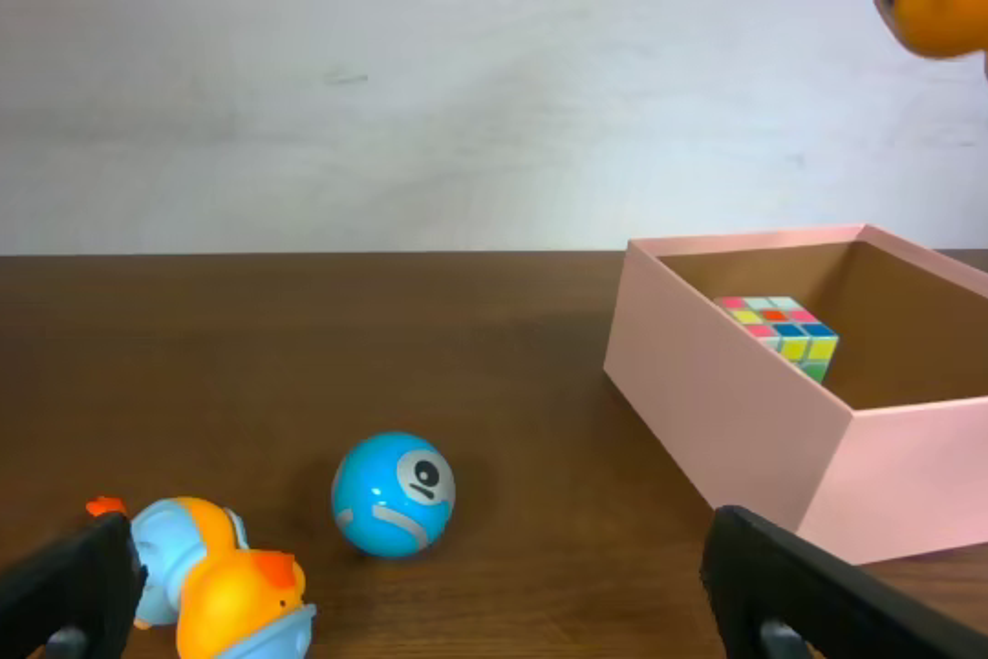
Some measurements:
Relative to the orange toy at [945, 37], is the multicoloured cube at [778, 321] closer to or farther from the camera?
farther
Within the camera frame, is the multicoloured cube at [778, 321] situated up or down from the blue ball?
up
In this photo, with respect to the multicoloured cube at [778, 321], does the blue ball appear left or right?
left
